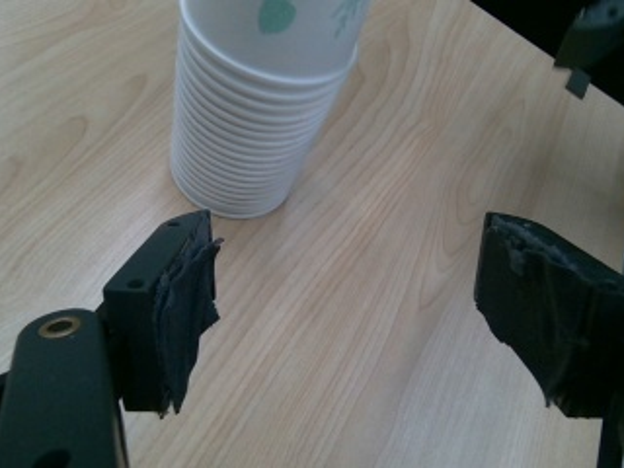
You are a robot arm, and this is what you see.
Tell me how far into the scene pixel (30, 355) sits, measured from the camera. A rough figure will do.
~63 mm
Which of these is closer to the viewer: pixel (203, 59) or pixel (12, 227)?
Pixel (203, 59)
What distance is pixel (301, 348) from the camera at? A rough figure will do.
~215 mm
What is the depth value of pixel (190, 268)? A rough figure will do.
~84 mm
Pixel (242, 443): more than 130 mm from the lens or not? Return a boolean.
True
